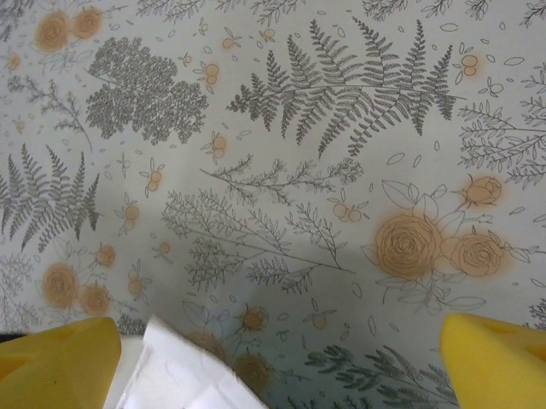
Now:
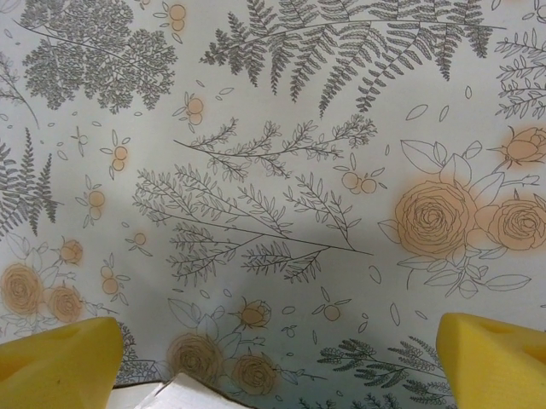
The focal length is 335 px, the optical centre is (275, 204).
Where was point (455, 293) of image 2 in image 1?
[422, 310]
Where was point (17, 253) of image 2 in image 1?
[60, 254]
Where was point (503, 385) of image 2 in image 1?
on the gripper
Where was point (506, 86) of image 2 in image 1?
[466, 143]
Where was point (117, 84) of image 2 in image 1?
[158, 122]
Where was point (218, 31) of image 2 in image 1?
[243, 86]
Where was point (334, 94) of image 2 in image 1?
[331, 140]
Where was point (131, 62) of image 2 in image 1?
[172, 105]
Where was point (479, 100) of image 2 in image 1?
[445, 152]
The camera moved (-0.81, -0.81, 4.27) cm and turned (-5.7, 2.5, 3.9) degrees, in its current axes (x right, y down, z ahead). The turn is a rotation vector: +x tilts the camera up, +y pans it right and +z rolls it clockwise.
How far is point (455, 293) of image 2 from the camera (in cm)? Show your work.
Same point in image 1: (422, 310)
Lens distortion: small
Without the rotation = (422, 310) rotated by (5.7, -2.5, -3.9) degrees = (407, 264)
Shift in x = 407 - 455 = -48 px
Pixels from centre = 407 - 275 = 132 px
Depth = (focal length * move right - pixels from centre * move ahead) / shift = (335 * (-0.81) - 132 * 4.27) / (-48) = (-271.35 - 563.64) / (-48) = -834.99 / (-48) = 17.4 cm
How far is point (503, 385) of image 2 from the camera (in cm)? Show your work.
Same point in image 1: it moves with the camera, so can't triangulate
Estimated depth ≈ 6.9 cm
